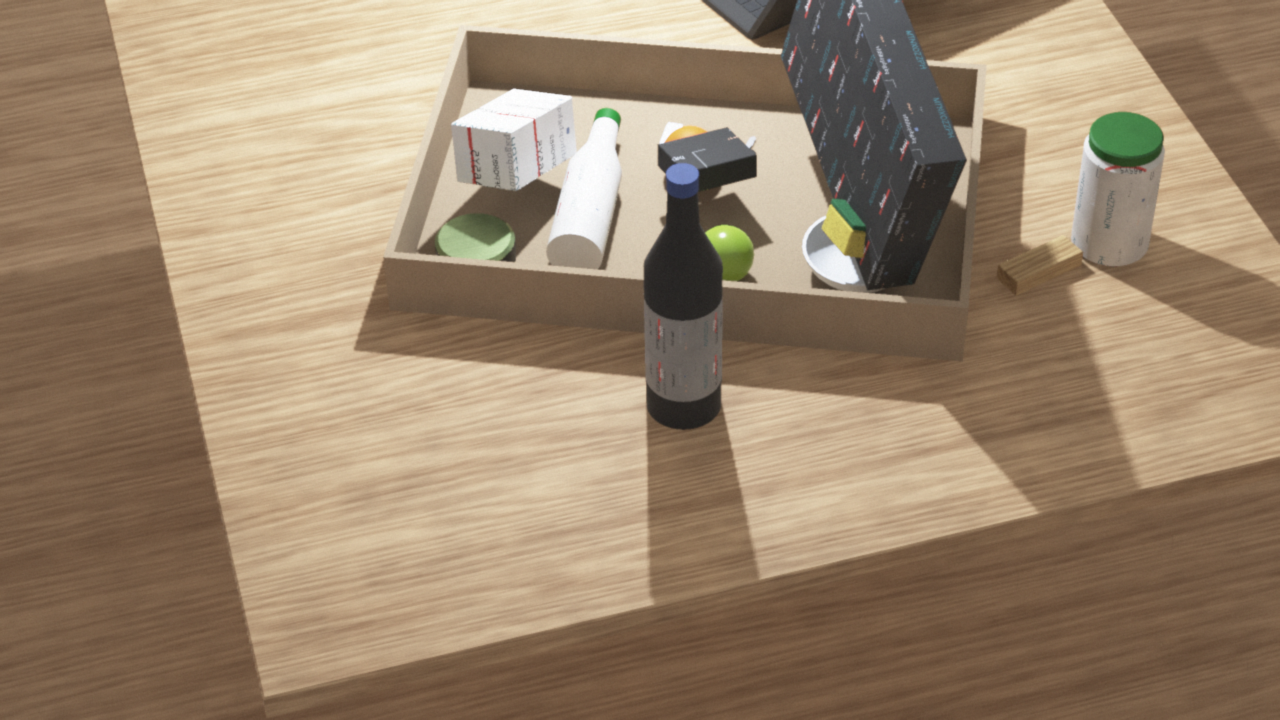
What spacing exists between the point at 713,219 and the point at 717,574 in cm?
50.4

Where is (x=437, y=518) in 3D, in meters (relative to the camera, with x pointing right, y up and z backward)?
(-0.195, -0.153, -2.355)

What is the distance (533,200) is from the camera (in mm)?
2683

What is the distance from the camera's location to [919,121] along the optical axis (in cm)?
237.9

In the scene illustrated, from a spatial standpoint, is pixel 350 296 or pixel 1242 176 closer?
pixel 350 296

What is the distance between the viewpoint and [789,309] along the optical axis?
2481 mm

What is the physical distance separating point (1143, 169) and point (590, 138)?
0.604 metres

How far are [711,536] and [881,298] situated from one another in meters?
0.315

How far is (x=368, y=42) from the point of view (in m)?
2.898

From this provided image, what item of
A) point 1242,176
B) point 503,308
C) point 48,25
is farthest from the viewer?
point 48,25

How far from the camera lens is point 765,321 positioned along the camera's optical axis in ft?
8.194

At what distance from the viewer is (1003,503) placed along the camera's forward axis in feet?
7.730

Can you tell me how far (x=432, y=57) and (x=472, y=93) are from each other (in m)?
0.089

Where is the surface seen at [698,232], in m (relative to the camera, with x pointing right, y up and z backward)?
(0.055, 0.120, -2.290)

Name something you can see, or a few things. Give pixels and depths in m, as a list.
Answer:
- bottle [683,312]: 2.321 m

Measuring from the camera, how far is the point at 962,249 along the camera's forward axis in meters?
2.614

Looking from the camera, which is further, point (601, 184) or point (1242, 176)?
point (1242, 176)

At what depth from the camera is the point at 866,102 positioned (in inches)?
96.54
